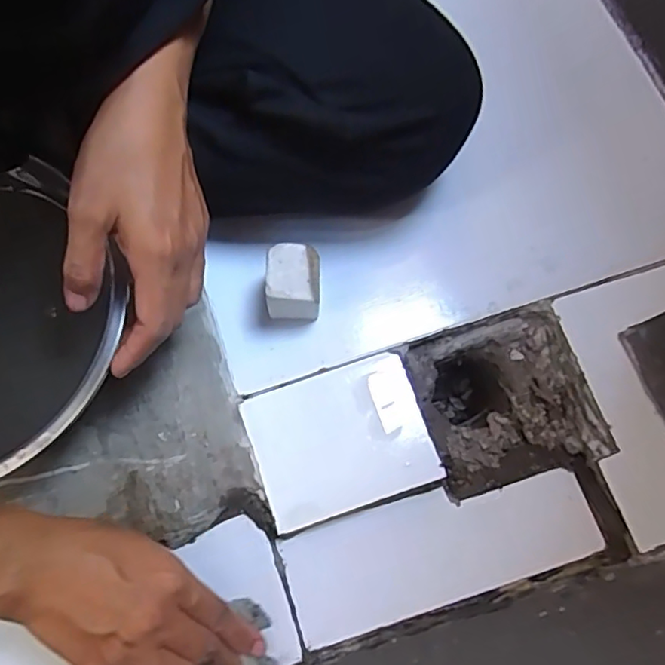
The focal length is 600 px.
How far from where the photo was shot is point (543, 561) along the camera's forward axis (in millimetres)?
413

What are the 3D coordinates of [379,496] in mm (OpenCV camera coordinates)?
(30, 108, 404)

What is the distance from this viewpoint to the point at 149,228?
299 millimetres

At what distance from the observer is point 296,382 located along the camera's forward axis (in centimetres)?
42.4

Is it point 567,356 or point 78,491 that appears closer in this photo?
point 78,491

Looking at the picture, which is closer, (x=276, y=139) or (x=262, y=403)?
(x=276, y=139)

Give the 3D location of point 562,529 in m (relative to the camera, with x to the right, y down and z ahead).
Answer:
(0.154, 0.132, 0.423)

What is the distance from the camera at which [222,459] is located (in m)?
0.406

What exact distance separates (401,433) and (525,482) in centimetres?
9.5

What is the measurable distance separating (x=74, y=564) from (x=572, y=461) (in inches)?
13.12

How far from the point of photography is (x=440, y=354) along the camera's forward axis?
0.455 meters

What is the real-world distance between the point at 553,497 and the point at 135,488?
287 mm

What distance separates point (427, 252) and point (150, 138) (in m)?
0.226

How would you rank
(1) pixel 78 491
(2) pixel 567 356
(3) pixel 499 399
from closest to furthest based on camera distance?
(1) pixel 78 491, (2) pixel 567 356, (3) pixel 499 399

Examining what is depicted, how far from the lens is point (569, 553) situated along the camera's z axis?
16.44 inches

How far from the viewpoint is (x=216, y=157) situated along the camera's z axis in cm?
35.7

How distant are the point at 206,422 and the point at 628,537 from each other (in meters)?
0.283

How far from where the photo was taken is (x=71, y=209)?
292 mm

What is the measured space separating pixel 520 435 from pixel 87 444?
31.3cm

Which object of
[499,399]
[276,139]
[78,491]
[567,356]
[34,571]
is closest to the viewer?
[34,571]

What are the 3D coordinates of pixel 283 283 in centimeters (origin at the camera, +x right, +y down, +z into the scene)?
(-3.2, -3.2, 38.1)

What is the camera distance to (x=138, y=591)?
325mm

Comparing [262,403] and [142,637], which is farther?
[262,403]
